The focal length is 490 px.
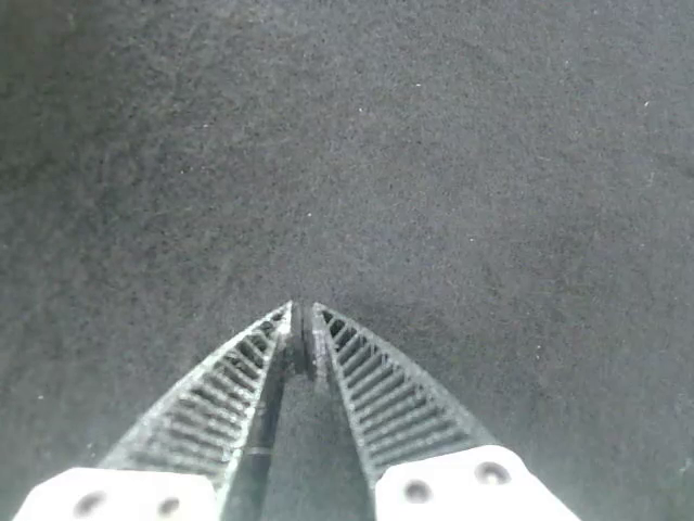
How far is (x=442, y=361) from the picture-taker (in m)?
0.159

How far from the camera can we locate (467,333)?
0.163 metres

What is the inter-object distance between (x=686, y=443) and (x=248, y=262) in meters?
0.164

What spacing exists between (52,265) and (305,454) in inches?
3.59

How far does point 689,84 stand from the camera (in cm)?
20.1

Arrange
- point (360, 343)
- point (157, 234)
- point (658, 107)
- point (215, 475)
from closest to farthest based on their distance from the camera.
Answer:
point (215, 475) < point (360, 343) < point (157, 234) < point (658, 107)

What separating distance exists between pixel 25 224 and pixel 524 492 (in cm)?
14.4

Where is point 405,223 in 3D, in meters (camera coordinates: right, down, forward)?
(0.022, -0.010, 0.166)

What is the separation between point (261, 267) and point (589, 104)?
0.139m

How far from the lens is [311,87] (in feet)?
0.551

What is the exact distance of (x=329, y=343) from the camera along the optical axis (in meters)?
0.117

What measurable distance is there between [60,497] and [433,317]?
0.378 feet

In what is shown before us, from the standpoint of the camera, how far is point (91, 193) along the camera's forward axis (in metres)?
0.148

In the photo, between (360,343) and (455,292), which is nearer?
(360,343)

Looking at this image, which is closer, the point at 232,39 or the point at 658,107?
the point at 232,39

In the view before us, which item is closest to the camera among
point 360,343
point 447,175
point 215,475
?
point 215,475

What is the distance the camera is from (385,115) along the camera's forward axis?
0.172m

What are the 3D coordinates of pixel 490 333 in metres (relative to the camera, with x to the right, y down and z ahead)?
(0.050, 0.027, 0.164)

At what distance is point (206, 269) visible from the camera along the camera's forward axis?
5.92 inches

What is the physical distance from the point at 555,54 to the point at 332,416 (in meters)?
0.157

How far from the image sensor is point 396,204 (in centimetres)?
16.6

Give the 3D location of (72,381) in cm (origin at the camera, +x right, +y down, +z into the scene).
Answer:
(-7.5, 3.6, 13.8)

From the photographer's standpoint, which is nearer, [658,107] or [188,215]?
[188,215]
